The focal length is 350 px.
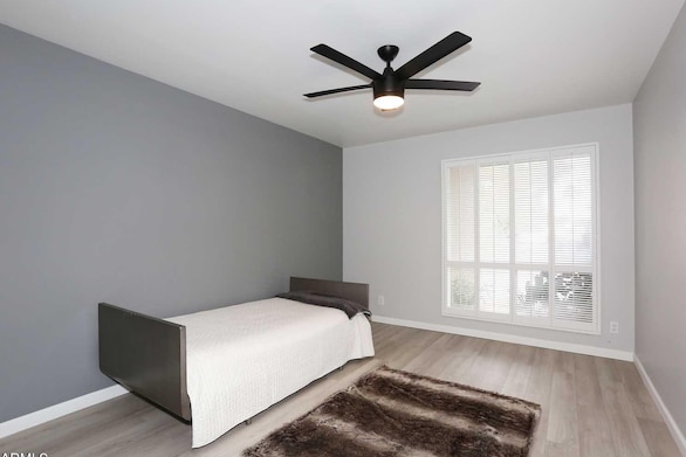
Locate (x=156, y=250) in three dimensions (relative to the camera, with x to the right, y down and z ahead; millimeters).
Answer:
(-1623, 194, 2966)

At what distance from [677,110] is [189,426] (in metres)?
3.73

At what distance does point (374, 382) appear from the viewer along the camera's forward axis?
2.92 m

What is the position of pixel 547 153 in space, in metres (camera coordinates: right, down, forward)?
(2.27, -0.83, 3.90)

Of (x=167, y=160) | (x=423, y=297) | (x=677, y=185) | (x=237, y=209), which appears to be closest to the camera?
(x=677, y=185)

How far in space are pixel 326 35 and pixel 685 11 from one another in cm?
208

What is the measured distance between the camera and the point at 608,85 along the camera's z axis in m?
3.12

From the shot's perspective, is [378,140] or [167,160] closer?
[167,160]

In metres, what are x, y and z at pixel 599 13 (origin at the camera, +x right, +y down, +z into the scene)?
(1.53, -1.28, 2.10)

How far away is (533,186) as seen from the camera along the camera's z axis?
3968 millimetres

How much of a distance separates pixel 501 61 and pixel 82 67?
3.14m

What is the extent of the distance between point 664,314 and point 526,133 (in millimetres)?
2318

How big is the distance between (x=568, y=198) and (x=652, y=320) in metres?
1.46

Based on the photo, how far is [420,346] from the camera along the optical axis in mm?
3909

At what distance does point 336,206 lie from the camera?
522 cm

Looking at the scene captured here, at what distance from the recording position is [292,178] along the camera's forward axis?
4.39 meters

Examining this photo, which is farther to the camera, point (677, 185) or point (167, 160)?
point (167, 160)

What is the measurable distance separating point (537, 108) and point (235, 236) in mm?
3462

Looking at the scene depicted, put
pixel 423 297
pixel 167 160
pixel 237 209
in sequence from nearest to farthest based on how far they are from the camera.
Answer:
pixel 167 160
pixel 237 209
pixel 423 297

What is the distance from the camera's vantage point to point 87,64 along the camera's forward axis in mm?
2565

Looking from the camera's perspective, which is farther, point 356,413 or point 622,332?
point 622,332

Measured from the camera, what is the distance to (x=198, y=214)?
130 inches

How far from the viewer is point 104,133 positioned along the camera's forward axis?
2659mm
